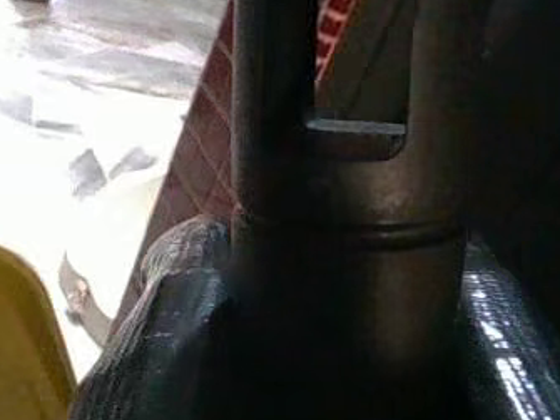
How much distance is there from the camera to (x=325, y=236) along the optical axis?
6.2cm

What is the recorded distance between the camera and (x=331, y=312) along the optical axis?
0.064 metres

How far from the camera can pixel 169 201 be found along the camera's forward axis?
30.31 inches

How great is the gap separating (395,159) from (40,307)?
1.897ft

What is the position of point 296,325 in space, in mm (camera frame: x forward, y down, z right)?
(65, 11, 1)

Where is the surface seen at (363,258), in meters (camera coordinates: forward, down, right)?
(0.062, 0.004, 0.007)

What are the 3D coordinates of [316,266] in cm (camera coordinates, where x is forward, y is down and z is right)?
(6.3, 0.5, 0.3)

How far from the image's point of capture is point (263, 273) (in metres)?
0.065

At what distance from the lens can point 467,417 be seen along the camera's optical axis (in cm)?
6.3

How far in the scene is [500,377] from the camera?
0.205 ft

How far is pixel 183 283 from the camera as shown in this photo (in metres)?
0.070

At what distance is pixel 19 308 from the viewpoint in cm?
59.8

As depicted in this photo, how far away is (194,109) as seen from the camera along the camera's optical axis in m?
0.725
